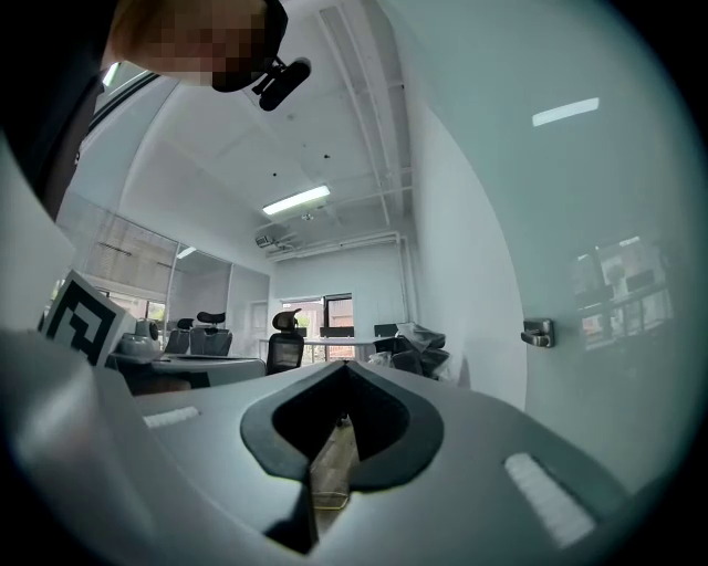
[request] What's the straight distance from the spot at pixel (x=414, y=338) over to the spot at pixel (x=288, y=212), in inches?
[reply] 153.4 inches
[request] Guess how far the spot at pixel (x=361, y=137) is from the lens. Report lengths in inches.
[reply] 83.2 inches
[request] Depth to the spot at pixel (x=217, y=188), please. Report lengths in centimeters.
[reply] 278.7 centimeters
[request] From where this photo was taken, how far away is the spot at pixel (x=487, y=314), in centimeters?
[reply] 82.7 centimeters
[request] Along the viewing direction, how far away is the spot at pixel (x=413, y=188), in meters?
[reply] 2.726 meters
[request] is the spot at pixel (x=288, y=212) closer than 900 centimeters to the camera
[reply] Yes
